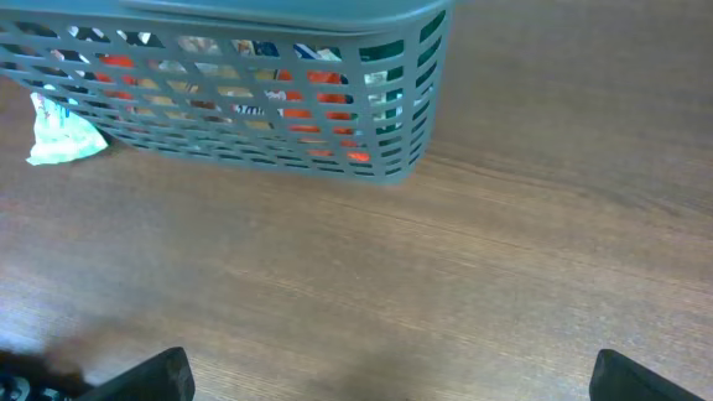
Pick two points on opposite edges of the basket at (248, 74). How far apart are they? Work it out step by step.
Physical span ≈ 33.7 cm
Opposite edges: (31, 91), (438, 91)
Apparent span = 438 − 31 = 407 px
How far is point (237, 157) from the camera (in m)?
0.42
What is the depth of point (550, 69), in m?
0.48
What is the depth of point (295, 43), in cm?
22.2
